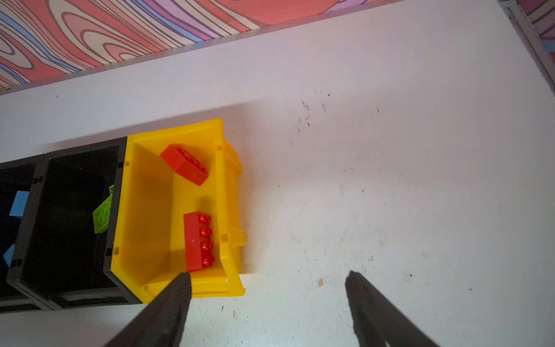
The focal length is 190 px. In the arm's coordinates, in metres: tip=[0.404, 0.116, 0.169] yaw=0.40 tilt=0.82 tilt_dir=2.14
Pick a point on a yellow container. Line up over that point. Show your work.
Yellow container: at (159, 195)
Where the gripper would land: (288, 260)
Offset right in the image: about -0.162 m
Offset up in the image: about 0.076 m
Image right, in the arm's axes = (cos(yaw), sin(yaw)) = (cos(0.40), sin(0.40)) = (0.921, 0.389)
Image up, in the arm's axes = (-sin(yaw), cos(yaw)) = (-0.389, 0.921)
Move = offset right * image right + offset up * image up = -0.162 * (0.921, 0.389) + 0.076 * (-0.389, 0.921) = (-0.179, 0.007) m
Target = tip + move = (0.404, 0.116) + (-0.179, 0.007) = (0.225, 0.123) m
Distance to move = sqrt((-0.179)^2 + 0.007^2) = 0.179 m
Lined up already (within 0.02 m)? 0.179 >= 0.02, so no
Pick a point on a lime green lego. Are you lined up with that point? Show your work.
Lime green lego: at (101, 214)
Where the gripper would land: (288, 260)
Offset right in the image: about -0.261 m
Offset up in the image: about 0.057 m
Image right, in the arm's axes = (cos(yaw), sin(yaw)) = (cos(0.40), sin(0.40)) = (0.921, 0.389)
Image up, in the arm's axes = (-sin(yaw), cos(yaw)) = (-0.389, 0.921)
Move = offset right * image right + offset up * image up = -0.261 * (0.921, 0.389) + 0.057 * (-0.389, 0.921) = (-0.263, -0.049) m
Target = tip + move = (0.404, 0.116) + (-0.263, -0.049) = (0.141, 0.067) m
Distance to move = sqrt((-0.263)^2 + (-0.049)^2) = 0.268 m
Lined up (within 0.02 m)? 0.268 >= 0.02, so no
